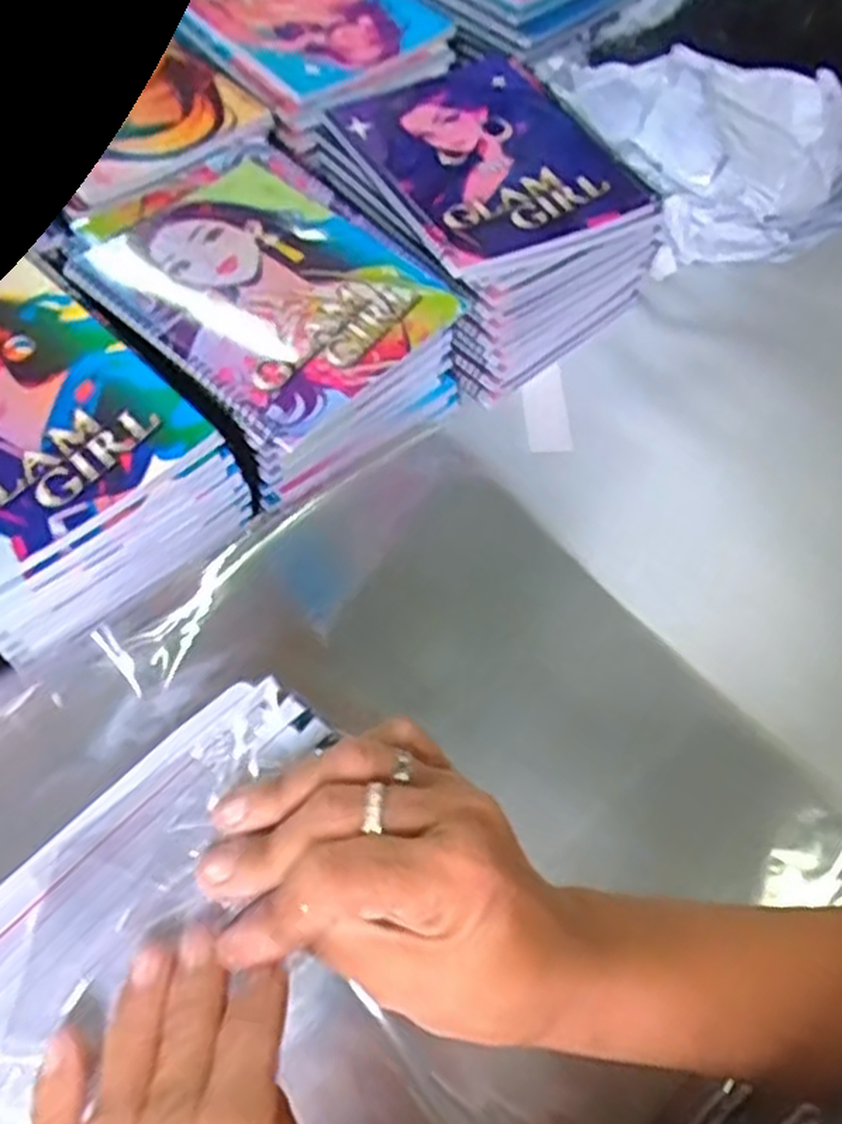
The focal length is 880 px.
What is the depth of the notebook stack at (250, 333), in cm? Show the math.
Opposite edges: (159, 188), (401, 435)
Real span ~ 22.7 cm
Apparent span = sqrt((401 - 159)**2 + (435 - 188)**2) = 346 px
Depth = focal length * real span / apparent span = 880 * 22.7 / 346 = 57.7 cm
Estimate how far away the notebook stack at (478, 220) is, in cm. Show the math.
Opposite edges: (311, 107), (517, 387)
Real span ~ 25.4 cm
Apparent span = sqrt((517 - 311)**2 + (387 - 107)**2) = 348 px
Depth = focal length * real span / apparent span = 880 * 25.4 / 348 = 64.2 cm
